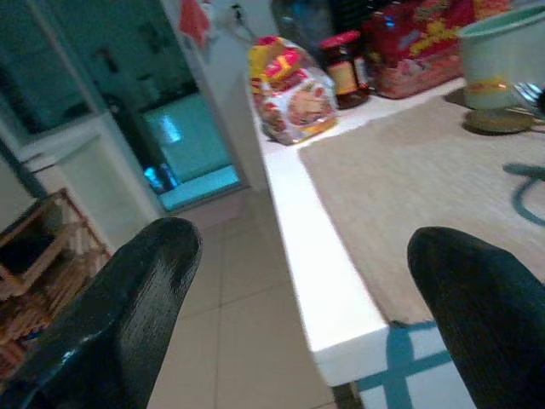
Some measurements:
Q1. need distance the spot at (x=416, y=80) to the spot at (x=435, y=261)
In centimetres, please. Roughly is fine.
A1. It's about 45 cm.

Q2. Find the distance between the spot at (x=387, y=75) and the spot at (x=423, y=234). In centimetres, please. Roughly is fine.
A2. 45 cm or so.

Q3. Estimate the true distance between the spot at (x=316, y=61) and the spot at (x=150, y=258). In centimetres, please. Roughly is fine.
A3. About 54 cm apart.

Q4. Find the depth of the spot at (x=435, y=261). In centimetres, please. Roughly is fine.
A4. 9 cm or so.

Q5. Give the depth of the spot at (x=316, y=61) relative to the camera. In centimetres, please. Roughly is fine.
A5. 54 cm.

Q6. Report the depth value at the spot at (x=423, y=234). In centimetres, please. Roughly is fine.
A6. Approximately 10 cm.

